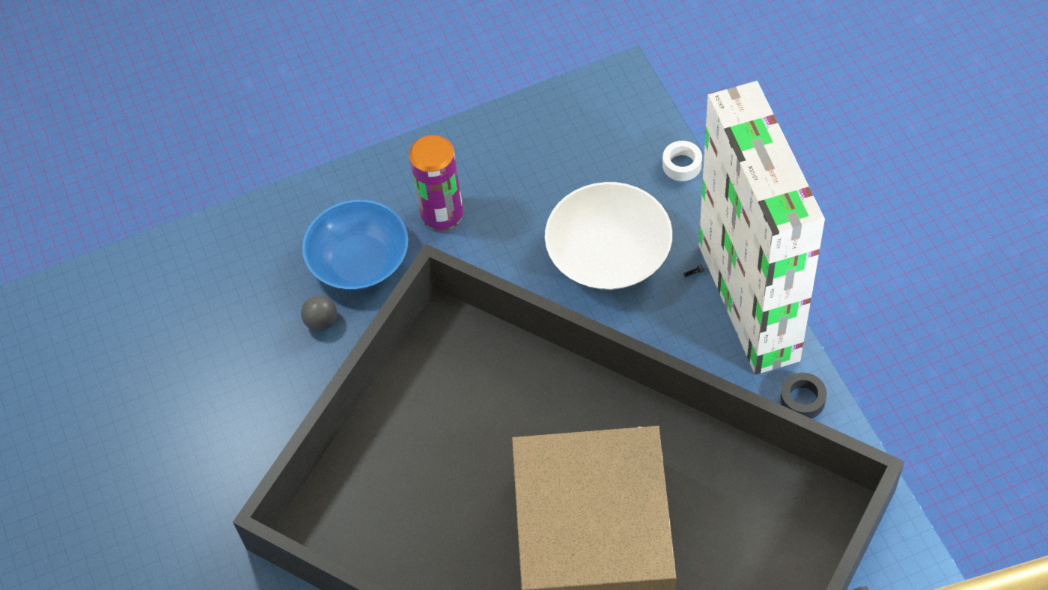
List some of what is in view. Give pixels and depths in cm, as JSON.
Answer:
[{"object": "ball", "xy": [319, 313], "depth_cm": 198.2}, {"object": "box", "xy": [758, 227], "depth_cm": 174.5}]

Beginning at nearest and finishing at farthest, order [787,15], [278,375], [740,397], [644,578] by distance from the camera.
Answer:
[644,578], [740,397], [278,375], [787,15]

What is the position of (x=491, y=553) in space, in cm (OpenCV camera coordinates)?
(-3.6, 28.3, 185.2)

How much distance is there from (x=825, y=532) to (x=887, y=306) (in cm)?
121.3

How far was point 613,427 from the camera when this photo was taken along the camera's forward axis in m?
1.924

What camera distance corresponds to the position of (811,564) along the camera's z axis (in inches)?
71.86

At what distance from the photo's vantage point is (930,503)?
279.2 cm

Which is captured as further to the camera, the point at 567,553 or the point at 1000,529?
the point at 1000,529

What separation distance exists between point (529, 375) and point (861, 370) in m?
1.123

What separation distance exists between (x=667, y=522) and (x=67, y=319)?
78.3cm

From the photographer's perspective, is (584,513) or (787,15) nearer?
(584,513)

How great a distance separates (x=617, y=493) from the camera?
70.24 inches

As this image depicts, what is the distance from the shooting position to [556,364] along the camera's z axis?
1.971m

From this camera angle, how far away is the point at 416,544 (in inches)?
73.34

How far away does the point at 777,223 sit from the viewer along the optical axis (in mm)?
1704

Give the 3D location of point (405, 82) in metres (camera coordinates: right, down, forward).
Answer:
(-0.232, -0.416, 3.313)

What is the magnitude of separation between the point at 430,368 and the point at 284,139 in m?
1.382

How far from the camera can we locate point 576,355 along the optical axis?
1975 mm
